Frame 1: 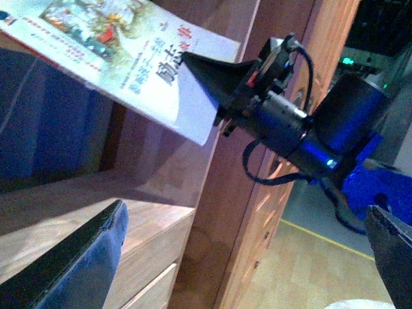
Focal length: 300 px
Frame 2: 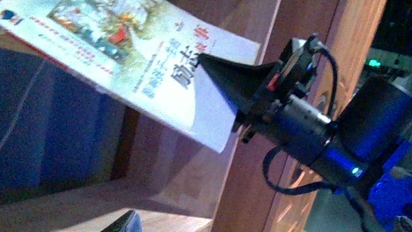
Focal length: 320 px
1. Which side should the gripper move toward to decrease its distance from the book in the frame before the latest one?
left
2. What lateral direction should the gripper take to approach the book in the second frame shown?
left
